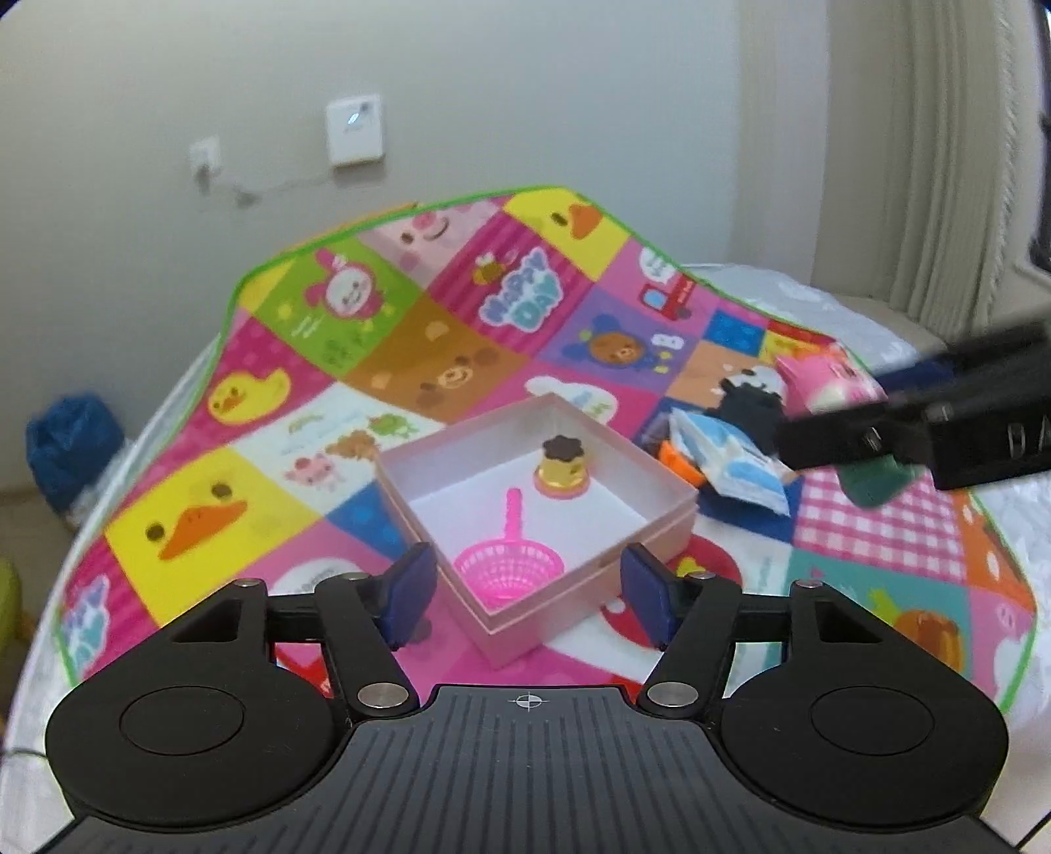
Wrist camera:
Starting from the middle of the photo, should the arm slide right or left to avoid the pig?
1) left
2) right
Answer: 1
If pixels are streamed from the bottom row upward, does the black plush arrive before the pink toy strainer?
1) yes
2) no
Answer: 2
If a reach ended at the pig instead of the pink toy strainer, which way must the arm go to fix it, left or right?
1) left
2) right
Answer: 1
Would shoving the black plush leftward bring it closer to the middle of the picture?
1) no
2) yes
Answer: 2
With x growing to the right, is centre_x minus the blue-white packet near (x=730, y=460)'s x greater than zero?
1) no
2) yes
Answer: 1
With zero at the image's left edge, would a horizontal ruler reading at the black plush exceed one at the pink toy strainer?
1) yes
2) no
Answer: 1
